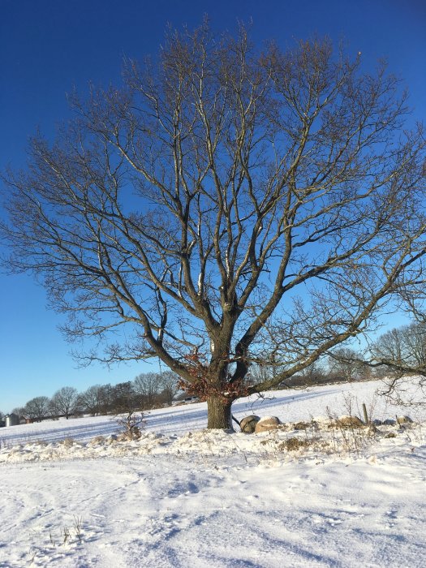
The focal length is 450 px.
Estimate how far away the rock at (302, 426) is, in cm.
1010.2
